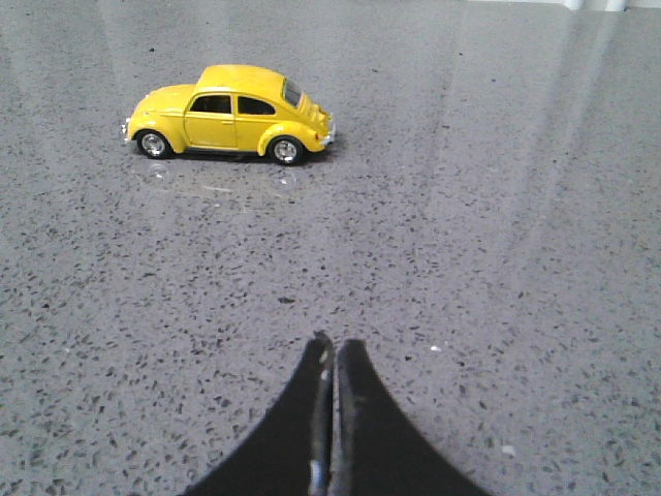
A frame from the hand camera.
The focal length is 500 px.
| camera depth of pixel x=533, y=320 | 7.4 in. |
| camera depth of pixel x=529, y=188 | 10.3 in. |
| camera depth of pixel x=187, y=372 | 6.4 in. |
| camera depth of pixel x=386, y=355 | 6.7 in. |
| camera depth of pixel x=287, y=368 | 6.5 in. |
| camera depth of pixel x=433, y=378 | 6.5 in. |
